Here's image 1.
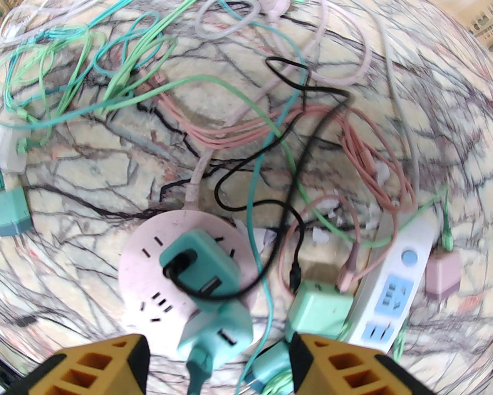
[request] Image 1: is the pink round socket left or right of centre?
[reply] Left
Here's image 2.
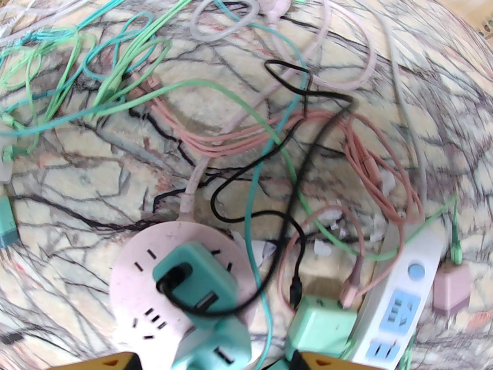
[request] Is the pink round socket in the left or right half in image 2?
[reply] Left
